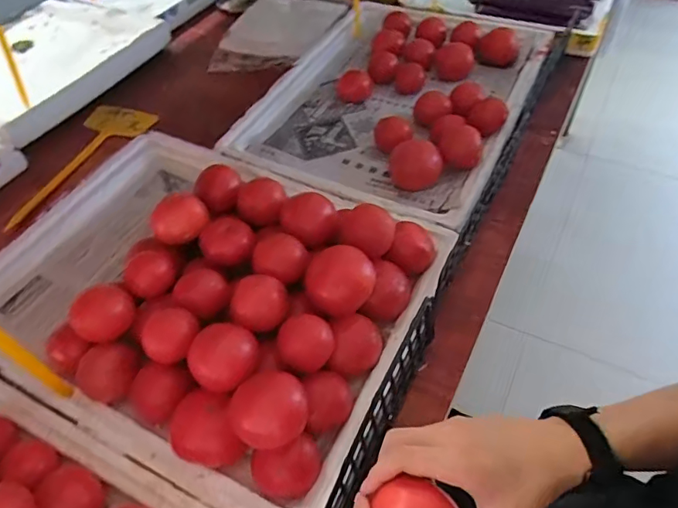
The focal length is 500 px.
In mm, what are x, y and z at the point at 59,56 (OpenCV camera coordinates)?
(-607, -429, 1082)

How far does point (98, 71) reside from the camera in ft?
3.239

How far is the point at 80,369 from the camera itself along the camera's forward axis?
1.920 ft

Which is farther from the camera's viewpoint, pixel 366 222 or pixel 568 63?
pixel 568 63

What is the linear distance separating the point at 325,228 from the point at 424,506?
0.378 metres

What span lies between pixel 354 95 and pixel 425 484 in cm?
80.2

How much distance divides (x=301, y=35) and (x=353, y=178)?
1.451ft

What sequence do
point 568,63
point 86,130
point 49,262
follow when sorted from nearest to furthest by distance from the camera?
point 49,262, point 86,130, point 568,63

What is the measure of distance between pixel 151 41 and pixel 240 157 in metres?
0.389

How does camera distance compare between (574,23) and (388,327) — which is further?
(574,23)

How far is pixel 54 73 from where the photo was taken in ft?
3.469

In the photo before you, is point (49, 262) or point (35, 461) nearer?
point (35, 461)

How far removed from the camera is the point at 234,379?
21.40 inches

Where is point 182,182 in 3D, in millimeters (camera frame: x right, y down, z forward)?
(-269, -123, 857)

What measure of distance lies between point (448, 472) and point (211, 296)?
1.171ft

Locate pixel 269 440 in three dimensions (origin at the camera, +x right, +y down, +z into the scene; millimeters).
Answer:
(-70, 186, 502)

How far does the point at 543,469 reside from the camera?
0.375 m

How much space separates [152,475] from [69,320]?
0.203 meters

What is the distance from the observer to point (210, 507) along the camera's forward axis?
51.2 centimetres

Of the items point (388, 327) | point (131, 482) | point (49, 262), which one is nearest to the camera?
point (131, 482)

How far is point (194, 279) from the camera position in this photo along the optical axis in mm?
611

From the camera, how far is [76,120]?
96.9 centimetres

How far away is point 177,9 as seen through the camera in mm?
1142
